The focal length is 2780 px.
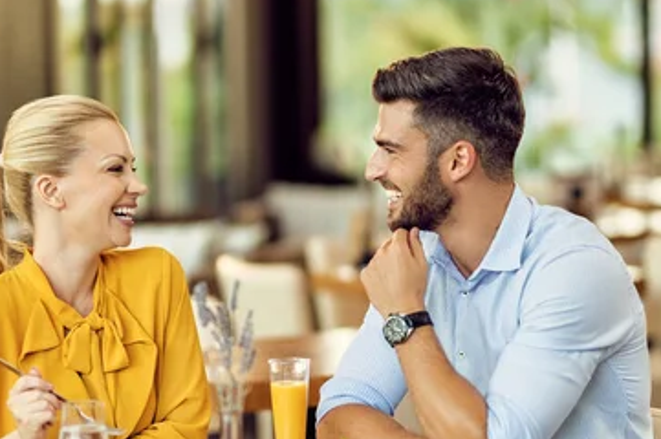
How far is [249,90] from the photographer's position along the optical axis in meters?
18.8

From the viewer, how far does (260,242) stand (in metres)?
16.9

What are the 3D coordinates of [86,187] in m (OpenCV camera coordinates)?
(-0.41, -0.05, 4.69)

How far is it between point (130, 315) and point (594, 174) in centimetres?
983

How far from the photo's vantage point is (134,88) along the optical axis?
16.1 meters

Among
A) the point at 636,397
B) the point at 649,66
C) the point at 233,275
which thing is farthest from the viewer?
the point at 649,66

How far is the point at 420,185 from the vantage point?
4.51 m

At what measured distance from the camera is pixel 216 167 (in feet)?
59.3

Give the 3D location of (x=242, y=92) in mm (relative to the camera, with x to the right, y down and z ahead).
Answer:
(-587, -850, 18564)

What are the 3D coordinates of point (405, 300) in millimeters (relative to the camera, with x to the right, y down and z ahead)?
(117, 127, 4325)

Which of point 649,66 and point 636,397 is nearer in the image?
point 636,397

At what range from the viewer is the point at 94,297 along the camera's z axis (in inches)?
184

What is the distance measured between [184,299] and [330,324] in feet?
16.8

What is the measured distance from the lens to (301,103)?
1943cm

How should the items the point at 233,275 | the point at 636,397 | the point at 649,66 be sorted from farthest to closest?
the point at 649,66
the point at 233,275
the point at 636,397

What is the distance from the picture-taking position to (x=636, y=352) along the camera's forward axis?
432 centimetres

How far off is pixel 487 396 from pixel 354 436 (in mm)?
309

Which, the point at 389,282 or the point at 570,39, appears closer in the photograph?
the point at 389,282

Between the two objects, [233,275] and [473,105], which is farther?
[233,275]

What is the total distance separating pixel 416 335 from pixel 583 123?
1248cm

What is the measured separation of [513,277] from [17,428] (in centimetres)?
82

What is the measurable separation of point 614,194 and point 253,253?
1.90m

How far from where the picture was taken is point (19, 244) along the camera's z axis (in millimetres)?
4736
